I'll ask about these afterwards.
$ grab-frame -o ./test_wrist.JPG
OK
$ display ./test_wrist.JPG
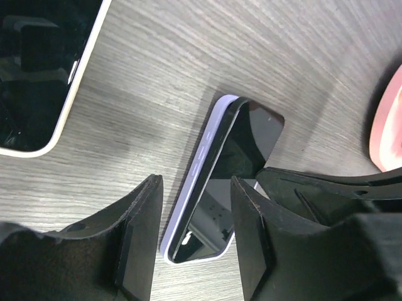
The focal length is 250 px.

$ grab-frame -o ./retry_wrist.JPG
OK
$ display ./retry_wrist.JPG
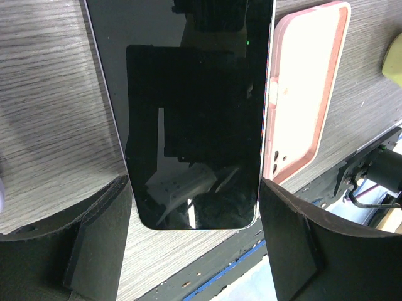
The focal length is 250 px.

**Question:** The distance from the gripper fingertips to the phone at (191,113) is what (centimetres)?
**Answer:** 4.7 cm

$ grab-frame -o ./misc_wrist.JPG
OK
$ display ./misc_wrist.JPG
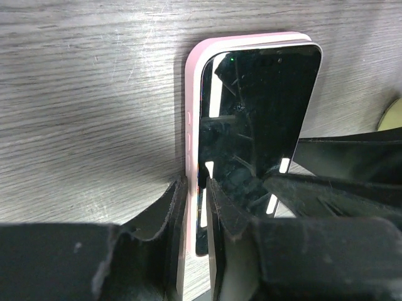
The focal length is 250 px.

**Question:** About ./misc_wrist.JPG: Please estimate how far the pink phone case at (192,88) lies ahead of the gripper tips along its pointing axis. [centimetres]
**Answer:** 1.4 cm

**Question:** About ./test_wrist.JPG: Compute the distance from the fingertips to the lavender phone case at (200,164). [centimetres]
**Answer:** 4.4 cm

